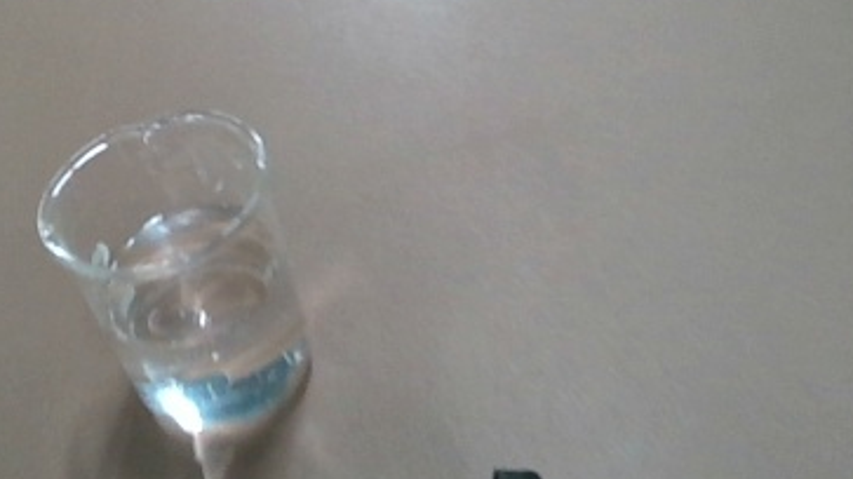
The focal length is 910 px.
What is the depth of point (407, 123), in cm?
27.6
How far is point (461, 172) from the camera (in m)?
0.255
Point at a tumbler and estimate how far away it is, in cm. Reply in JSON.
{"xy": [177, 273], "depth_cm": 18.4}
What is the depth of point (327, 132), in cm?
27.9
